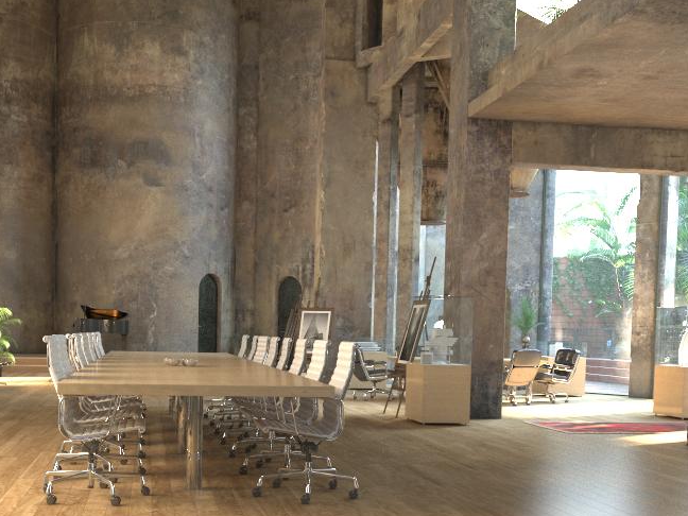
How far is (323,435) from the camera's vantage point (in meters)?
5.82

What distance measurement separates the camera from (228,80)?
2653 centimetres

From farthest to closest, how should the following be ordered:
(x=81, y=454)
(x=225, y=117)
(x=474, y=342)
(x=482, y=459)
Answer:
(x=225, y=117), (x=474, y=342), (x=482, y=459), (x=81, y=454)

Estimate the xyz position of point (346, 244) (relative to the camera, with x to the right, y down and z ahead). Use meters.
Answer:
(0.05, -0.25, 19.05)

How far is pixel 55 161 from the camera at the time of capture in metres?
26.0

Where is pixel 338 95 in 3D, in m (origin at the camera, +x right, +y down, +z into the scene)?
(-0.13, -3.20, 19.24)

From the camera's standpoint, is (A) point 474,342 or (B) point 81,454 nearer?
(B) point 81,454

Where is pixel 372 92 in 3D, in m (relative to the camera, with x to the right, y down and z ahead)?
(0.53, -3.17, 18.90)

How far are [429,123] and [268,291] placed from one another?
25.4 ft

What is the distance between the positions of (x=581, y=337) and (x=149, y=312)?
17.8 meters

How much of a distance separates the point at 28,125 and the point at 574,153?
16902mm

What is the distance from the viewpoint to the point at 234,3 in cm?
2694

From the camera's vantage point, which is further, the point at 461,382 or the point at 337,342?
the point at 337,342

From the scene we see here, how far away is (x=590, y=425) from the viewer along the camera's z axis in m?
11.5

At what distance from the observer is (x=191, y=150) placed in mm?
25271

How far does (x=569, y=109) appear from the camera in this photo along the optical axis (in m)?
11.9

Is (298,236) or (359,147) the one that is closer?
(359,147)

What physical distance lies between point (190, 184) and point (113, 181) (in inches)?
79.6

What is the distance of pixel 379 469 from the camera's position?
727cm

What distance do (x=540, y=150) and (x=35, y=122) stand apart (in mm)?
16782

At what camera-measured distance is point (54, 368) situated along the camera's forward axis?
553 cm

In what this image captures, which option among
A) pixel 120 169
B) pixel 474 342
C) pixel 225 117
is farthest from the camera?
pixel 225 117

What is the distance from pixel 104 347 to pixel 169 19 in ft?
28.5
